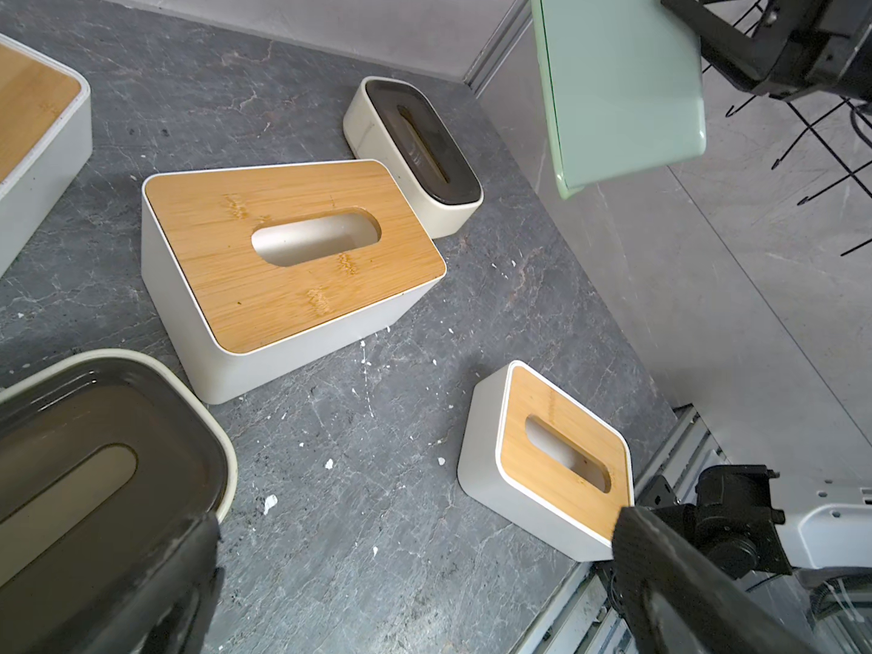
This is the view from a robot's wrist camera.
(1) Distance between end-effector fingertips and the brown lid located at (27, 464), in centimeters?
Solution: 21.0
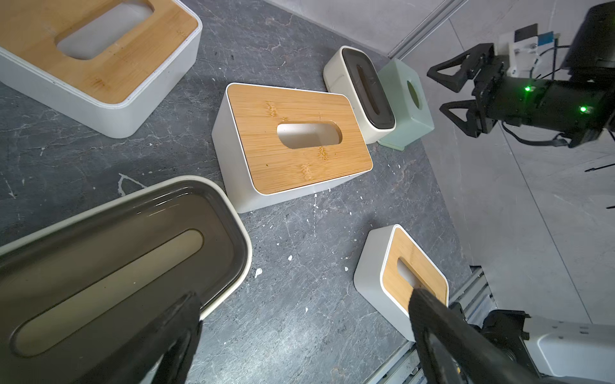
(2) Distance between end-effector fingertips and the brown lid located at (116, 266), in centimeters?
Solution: 16.7
